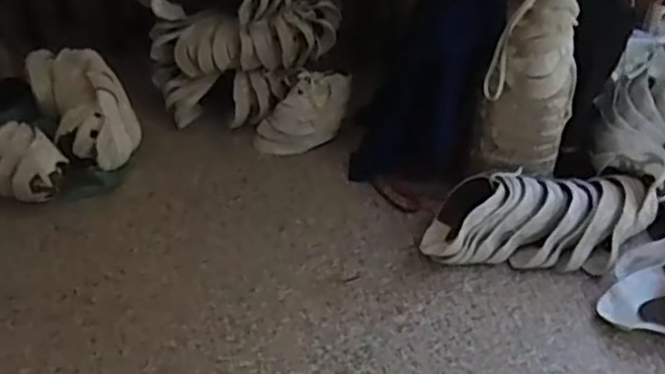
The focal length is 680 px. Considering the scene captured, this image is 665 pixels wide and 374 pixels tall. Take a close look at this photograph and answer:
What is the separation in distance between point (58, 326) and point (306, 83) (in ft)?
2.77

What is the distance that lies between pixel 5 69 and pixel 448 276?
1305 mm

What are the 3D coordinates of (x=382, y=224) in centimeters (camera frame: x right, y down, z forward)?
(10.3, 7.6, 140.2)

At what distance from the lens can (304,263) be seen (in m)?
1.29

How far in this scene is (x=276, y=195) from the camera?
1482mm

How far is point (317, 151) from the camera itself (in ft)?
5.44

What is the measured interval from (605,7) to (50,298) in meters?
1.19

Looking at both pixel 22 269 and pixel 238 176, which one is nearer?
pixel 22 269

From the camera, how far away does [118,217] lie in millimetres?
1411

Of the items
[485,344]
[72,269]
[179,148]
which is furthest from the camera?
[179,148]

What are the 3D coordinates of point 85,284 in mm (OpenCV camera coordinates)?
(-443, 175, 1212)

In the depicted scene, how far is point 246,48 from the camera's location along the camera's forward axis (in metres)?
1.71

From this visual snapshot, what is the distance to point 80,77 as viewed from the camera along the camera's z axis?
63.52 inches

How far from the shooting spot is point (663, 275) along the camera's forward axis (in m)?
1.22

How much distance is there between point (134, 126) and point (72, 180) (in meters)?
0.19

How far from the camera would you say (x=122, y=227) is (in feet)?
4.50

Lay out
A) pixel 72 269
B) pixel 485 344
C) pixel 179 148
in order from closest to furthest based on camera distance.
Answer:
pixel 485 344 → pixel 72 269 → pixel 179 148

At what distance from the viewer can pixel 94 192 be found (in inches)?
58.33

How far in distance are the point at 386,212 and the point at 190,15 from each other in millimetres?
795

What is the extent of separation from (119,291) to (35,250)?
235 mm

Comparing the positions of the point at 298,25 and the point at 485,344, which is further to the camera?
the point at 298,25

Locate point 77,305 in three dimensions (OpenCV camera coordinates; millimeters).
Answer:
(-440, 205, 1166)

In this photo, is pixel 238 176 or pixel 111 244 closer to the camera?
pixel 111 244
